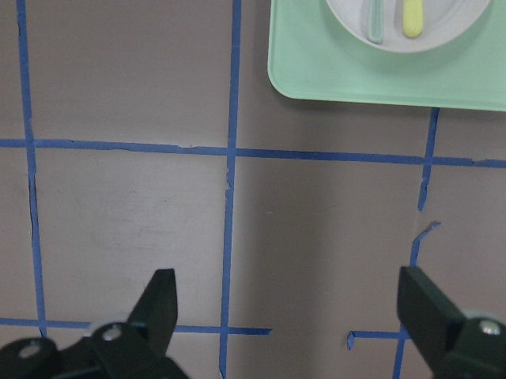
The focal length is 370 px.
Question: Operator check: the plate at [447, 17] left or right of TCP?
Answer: right

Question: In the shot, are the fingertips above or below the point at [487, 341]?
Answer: above

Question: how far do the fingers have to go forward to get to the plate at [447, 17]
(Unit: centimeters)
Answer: about 30.0 cm

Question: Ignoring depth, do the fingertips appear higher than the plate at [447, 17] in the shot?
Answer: no

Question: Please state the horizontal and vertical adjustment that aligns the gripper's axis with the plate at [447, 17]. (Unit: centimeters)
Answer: right by 19.2 cm, up by 17.3 cm

